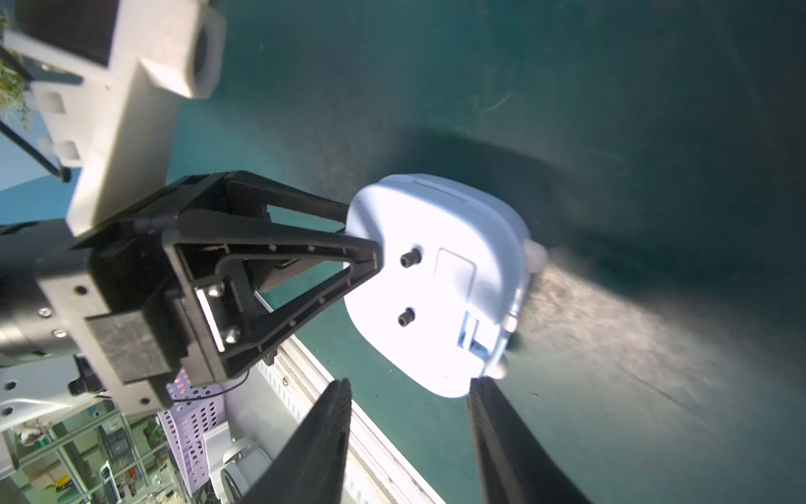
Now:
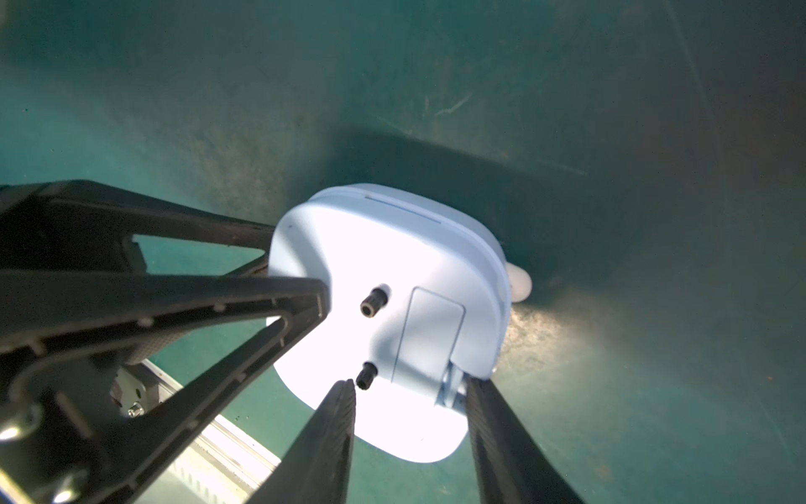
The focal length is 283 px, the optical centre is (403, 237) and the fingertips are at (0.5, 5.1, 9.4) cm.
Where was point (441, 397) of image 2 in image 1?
[461, 340]
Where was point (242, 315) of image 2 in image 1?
[324, 256]
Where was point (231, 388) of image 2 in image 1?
[316, 306]
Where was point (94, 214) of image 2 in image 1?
[249, 190]
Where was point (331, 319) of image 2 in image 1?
[384, 273]
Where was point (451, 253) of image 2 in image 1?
[467, 222]
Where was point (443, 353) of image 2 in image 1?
[461, 302]
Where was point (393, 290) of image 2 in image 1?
[425, 250]
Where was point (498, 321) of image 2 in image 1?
[504, 280]
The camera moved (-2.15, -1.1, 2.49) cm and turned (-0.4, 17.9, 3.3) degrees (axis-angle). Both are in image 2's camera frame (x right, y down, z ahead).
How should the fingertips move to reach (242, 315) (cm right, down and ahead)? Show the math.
Same point in image 1: (324, 256)
Lens distortion: small, but non-square pixels can throw off triangulation
Depth ≈ 8.2 cm
Right of the camera ≈ -4.6 cm
Down from the camera ≈ 2.1 cm
Offset = (right, down, depth) - fingertips = (-4.6, 2.1, 8.2) - (0.5, 5.1, 9.4) = (-5.1, -3.0, -1.2) cm
If I closed now, would that point be between the fingertips? no
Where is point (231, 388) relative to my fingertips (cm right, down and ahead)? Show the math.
Same point in image 1: (316, 306)
Lens distortion: small
Without the rotation = (316, 306) rotated by (0.4, -17.9, -3.3) degrees = (210, 324)
Shift in y = 324 - 388 = -64 px
Pixels from centre = 324 - 237 = 87 px
Depth = (focal length * move down - pixels from centre * move ahead) / shift = (283 * (-1.1) - 87 * 2.49) / (-64) = (-311.3 - 216.63) / (-64) = -527.93 / (-64) = 8.2 cm
Right of the camera ≈ -5.0 cm
Down from the camera ≈ 4.1 cm
Offset = (right, down, depth) - fingertips = (-5.0, 4.1, 8.2) - (0.5, 5.1, 9.4) = (-5.5, -1.0, -1.2) cm
If I closed now, would that point be between the fingertips? no
